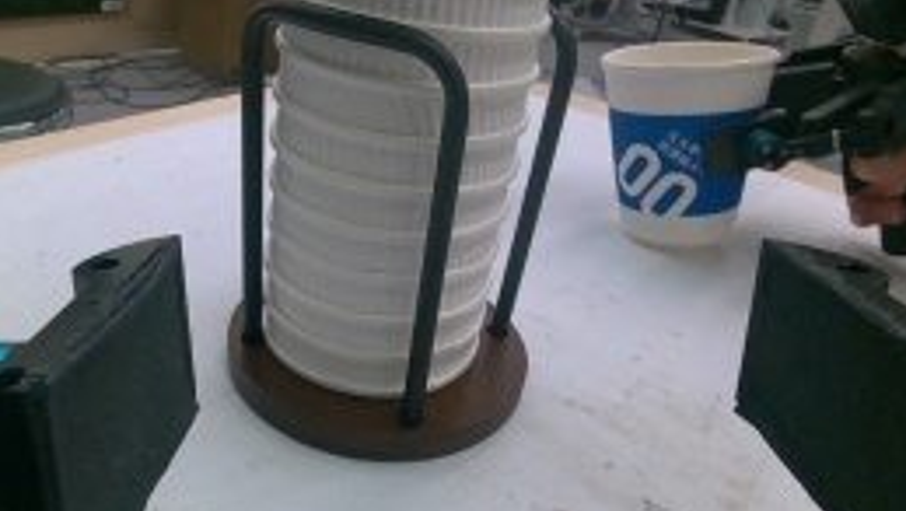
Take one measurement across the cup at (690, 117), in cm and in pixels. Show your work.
Actual size: about 10.4 cm
Edges: (690, 43), (690, 243)
Size in the image = 243 - 43 = 200 px
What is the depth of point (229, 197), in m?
0.385
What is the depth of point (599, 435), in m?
0.260
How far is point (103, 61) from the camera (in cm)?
261.0
